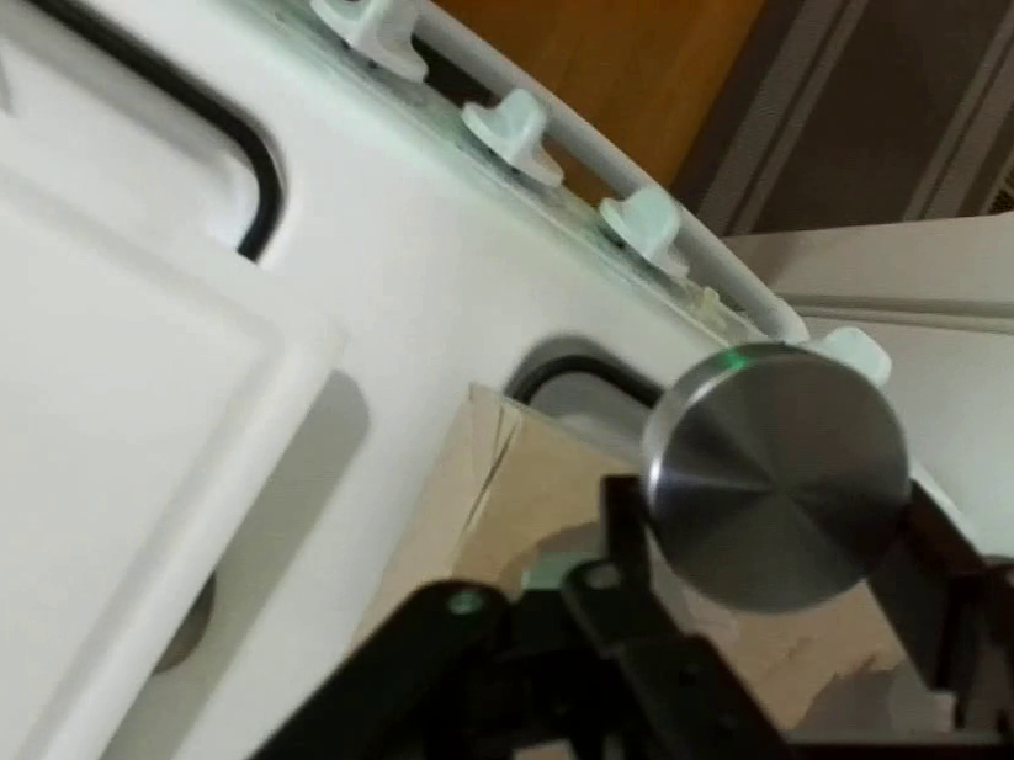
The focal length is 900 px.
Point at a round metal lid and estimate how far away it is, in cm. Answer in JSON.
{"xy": [770, 481], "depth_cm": 15.0}
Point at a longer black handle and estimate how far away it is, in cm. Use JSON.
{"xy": [196, 102], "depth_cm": 29.2}
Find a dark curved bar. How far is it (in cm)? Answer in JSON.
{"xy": [573, 371], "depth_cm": 34.7}
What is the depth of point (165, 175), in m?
0.303
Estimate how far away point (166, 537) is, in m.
0.275
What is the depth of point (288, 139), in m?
0.302
